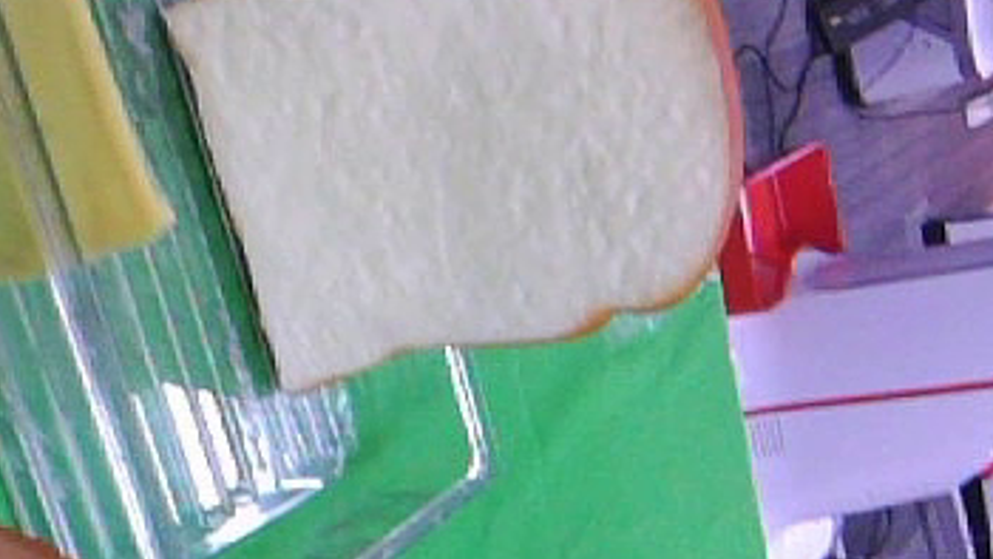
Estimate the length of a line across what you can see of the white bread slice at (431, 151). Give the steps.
Actual span ≈ 13.2 cm
Opposite edges: (228, 206), (732, 71)
Apparent span = sqrt((732 - 228)^2 + (206 - 71)^2) = 522 px
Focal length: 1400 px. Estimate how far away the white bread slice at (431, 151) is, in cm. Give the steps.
Depth = focal length * actual span / apparent span = 1400 * 13.2 / 522 = 35.4 cm
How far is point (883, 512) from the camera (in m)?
2.821
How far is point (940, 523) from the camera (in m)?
3.133
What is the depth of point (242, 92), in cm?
36.0
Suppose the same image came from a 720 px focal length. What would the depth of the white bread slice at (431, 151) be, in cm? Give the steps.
Depth = focal length * actual span / apparent span = 720 * 13.2 / 522 = 18.2 cm
